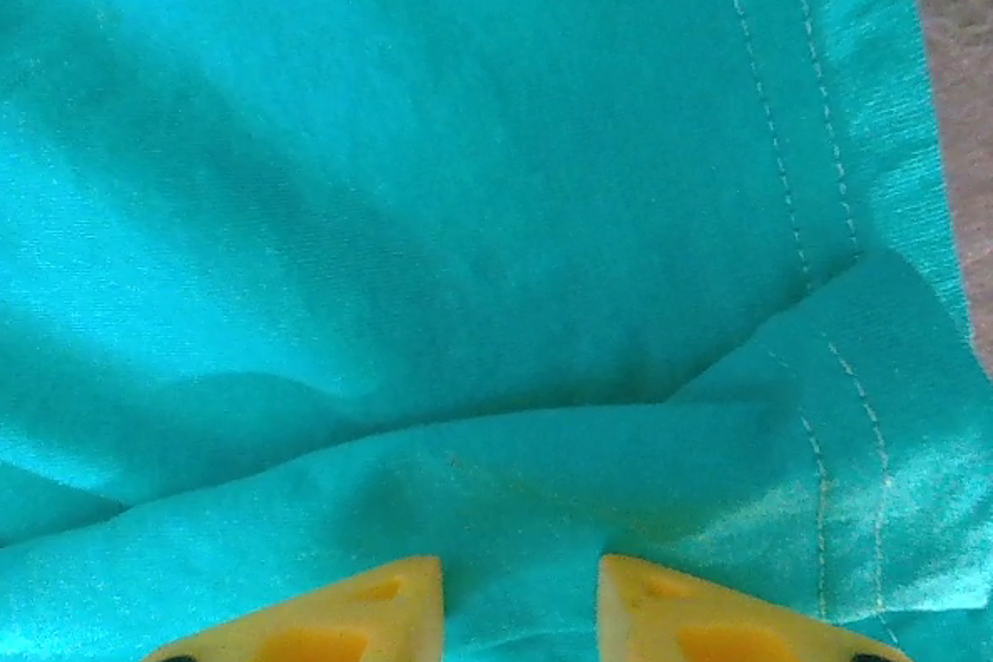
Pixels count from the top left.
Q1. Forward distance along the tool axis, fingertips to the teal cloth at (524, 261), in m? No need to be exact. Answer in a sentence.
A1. The fingertips would draw level with the teal cloth after a forward move of 0.02 meters.

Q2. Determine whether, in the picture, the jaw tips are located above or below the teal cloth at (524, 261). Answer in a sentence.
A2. The jaw tips appear below the teal cloth at (524, 261) in the picture.

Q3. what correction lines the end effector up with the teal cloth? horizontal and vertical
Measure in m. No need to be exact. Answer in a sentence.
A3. The alignment correction needed for the teal cloth in the end effector's frame is 0.00 meters right and 0.04 meters up.

